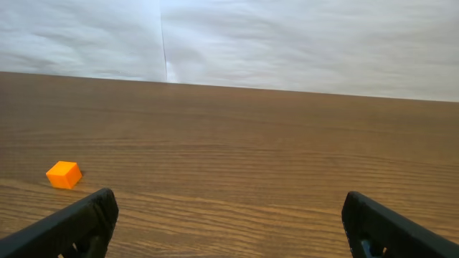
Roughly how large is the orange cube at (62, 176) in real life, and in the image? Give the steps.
Real size ≈ 4.3 cm
Edge pixels: (52, 186), (76, 164)
Apparent size = √((76 - 52)² + (186 - 164)²) = 33 px
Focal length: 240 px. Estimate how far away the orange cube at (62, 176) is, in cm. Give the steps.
Depth = focal length · real size / apparent size = 240 · 4.3 / 33 = 31.3 cm
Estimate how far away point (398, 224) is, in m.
0.071
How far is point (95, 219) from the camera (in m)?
0.083
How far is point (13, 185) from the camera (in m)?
0.324
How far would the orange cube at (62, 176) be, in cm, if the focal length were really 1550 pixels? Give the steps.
Depth = focal length · real size / apparent size = 1550 · 4.3 / 33 = 202.0 cm
